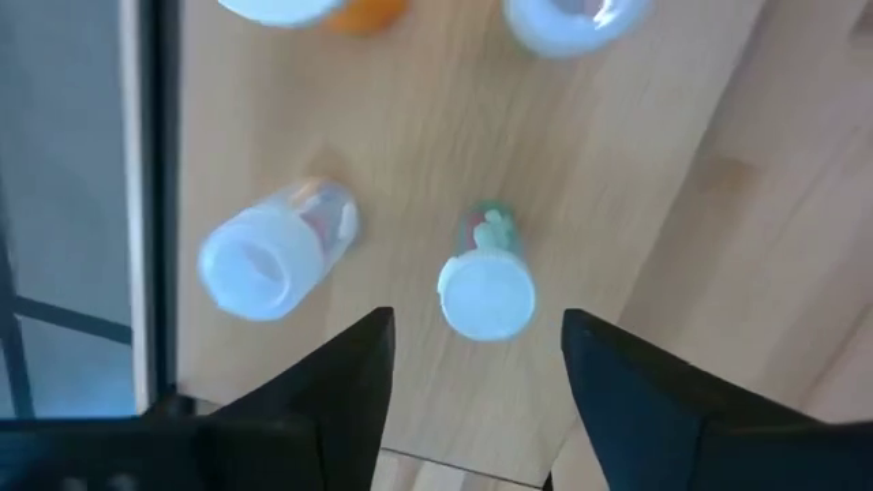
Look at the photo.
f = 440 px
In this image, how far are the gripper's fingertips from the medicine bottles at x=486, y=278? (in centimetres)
1.6

